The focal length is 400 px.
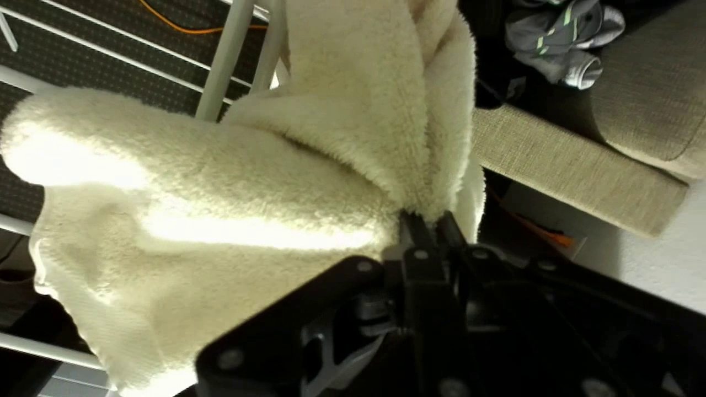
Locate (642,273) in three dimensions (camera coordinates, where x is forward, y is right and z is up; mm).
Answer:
(857, 608, -158)

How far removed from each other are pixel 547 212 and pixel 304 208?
3.701ft

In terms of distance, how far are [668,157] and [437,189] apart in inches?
28.17

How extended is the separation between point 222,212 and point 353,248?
0.173ft

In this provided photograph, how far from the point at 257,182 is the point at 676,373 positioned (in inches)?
5.29

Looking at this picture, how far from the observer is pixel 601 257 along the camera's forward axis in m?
0.95

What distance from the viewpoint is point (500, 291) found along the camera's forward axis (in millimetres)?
103

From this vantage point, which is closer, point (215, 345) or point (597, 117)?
point (215, 345)

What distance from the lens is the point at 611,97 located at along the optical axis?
74.2 cm

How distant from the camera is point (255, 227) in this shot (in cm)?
15.9

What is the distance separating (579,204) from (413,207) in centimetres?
75.7

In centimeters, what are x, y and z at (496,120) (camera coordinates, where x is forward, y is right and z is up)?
(69.7, 24.3, 13.6)

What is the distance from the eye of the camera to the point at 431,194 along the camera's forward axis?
0.16m

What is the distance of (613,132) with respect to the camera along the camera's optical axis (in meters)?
0.74

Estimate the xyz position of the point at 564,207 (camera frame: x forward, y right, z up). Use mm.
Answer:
(1081, 558, -20)

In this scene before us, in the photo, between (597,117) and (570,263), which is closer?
(570,263)

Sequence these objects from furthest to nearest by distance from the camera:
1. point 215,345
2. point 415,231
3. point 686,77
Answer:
1. point 686,77
2. point 415,231
3. point 215,345

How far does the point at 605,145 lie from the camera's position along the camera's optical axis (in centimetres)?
76.5

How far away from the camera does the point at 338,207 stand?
15.6cm

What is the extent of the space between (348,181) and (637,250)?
0.95m

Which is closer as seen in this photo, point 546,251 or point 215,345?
point 215,345

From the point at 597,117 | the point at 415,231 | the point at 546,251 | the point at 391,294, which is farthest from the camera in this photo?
the point at 546,251

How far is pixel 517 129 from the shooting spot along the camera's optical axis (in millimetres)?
710
